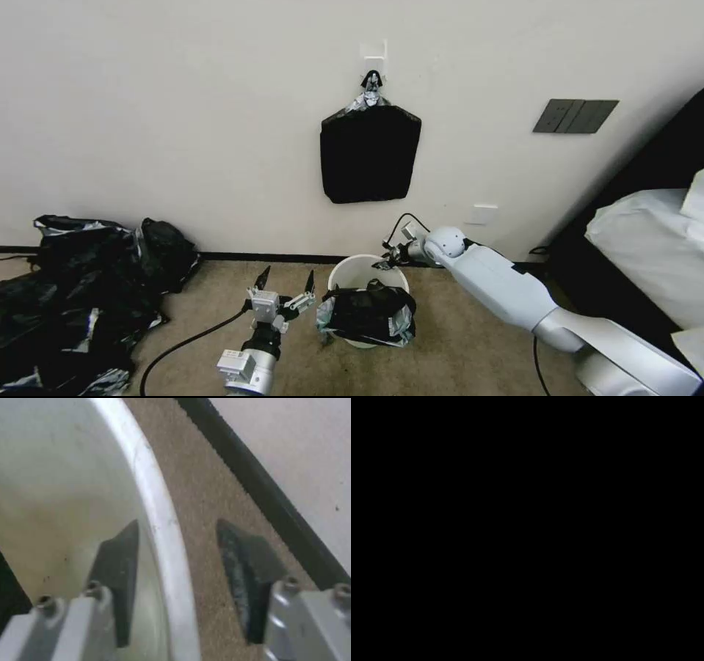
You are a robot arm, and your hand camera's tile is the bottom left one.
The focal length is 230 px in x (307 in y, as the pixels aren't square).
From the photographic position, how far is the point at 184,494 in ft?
1.312

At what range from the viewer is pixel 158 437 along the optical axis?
1.383 ft

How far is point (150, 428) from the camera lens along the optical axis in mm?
424

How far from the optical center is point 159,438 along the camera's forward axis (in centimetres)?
42.1

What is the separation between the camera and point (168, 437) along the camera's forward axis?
42.0 cm

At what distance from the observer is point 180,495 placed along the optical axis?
0.400 metres

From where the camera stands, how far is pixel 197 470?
1.338ft
